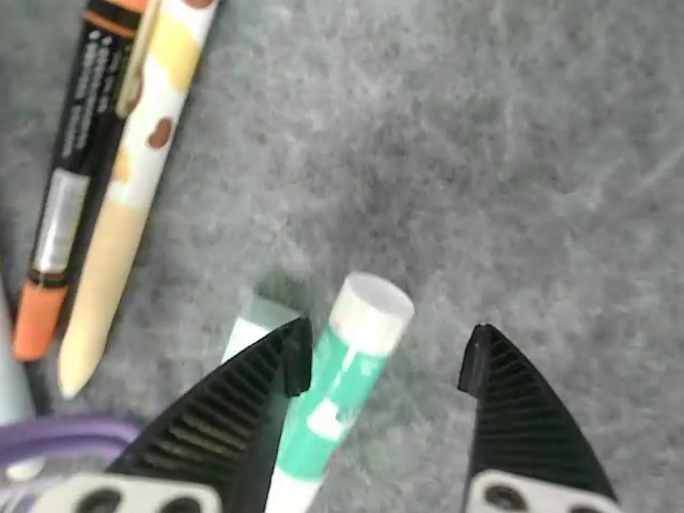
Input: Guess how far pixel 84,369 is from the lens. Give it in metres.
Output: 0.146
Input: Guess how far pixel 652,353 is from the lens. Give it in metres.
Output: 0.146
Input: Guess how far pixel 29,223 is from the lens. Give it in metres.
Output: 0.140
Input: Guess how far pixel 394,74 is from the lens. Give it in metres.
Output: 0.125
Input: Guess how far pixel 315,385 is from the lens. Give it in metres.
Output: 0.133
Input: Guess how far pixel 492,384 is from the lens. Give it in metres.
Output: 0.104
